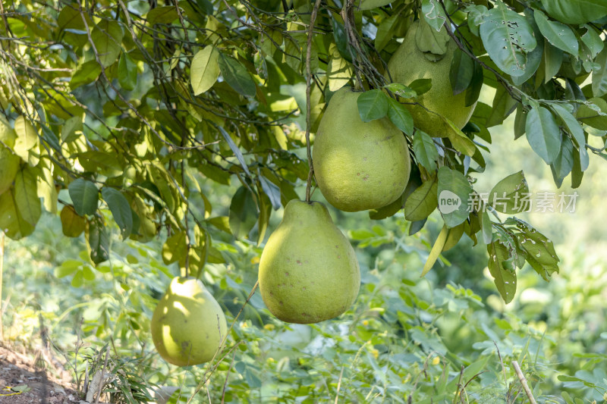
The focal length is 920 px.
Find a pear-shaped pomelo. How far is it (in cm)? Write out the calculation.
Position in the image: (307, 266)
Endpoints: (304, 202), (310, 322)
Apparent size = √((310 - 304)² + (322 - 202)²) = 120 px
True size ≈ 18.1 cm
Depth = focal length · true size / apparent size = 920 · 18.1 / 120 = 138.8 cm
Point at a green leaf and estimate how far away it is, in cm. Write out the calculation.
Position in the image: (453, 196)
Endpoints: (450, 168), (456, 225)
Apparent size = √((456 - 450)² + (225 - 168)²) = 57 px
True size ≈ 8.1 cm
Depth = focal length · true size / apparent size = 920 · 8.1 / 57 = 130.7 cm
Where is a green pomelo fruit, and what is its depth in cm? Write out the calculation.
Position in the image: (359, 158)
Endpoints: (334, 94), (378, 206)
Apparent size = √((378 - 334)² + (206 - 94)²) = 120 px
True size ≈ 17.6 cm
Depth = focal length · true size / apparent size = 920 · 17.6 / 120 = 134.9 cm
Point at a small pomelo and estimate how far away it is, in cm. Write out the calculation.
Position in the image: (439, 90)
Endpoints: (404, 37), (448, 129)
Apparent size = √((448 - 404)² + (129 - 37)²) = 102 px
True size ≈ 15.7 cm
Depth = focal length · true size / apparent size = 920 · 15.7 / 102 = 141.6 cm
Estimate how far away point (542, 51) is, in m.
1.319
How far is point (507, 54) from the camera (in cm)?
124.6
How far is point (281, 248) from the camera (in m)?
1.412
